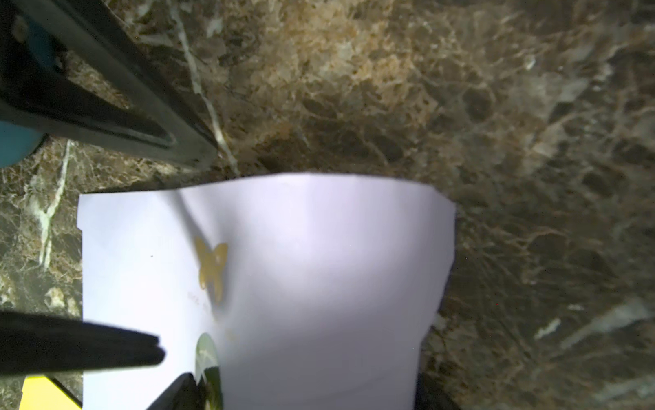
1. Report the depth value at pixel column 234, row 163.
(a) 220 mm (b) 61 mm (c) 32 mm (d) 115 mm
(d) 115 mm
2. Camera distance of pixel column 583, row 359?
(a) 161 mm (b) 88 mm
(b) 88 mm
3. How far from the camera would you say pixel column 496, row 23 is?
(a) 139 mm (b) 97 mm (c) 199 mm (d) 68 mm
(b) 97 mm
4. Range to pixel column 311, row 147?
(a) 109 mm (b) 74 mm
(a) 109 mm
5. Tell me the distance from the viewpoint to pixel column 556, row 270.
(a) 179 mm (b) 91 mm
(b) 91 mm
6. What's the camera depth reading for pixel column 607, row 79?
(a) 91 mm (b) 50 mm (c) 164 mm (d) 28 mm
(a) 91 mm
7. Would you say pixel column 476, row 269 lies more than 40 mm from where the camera is?
(a) No (b) Yes
(b) Yes
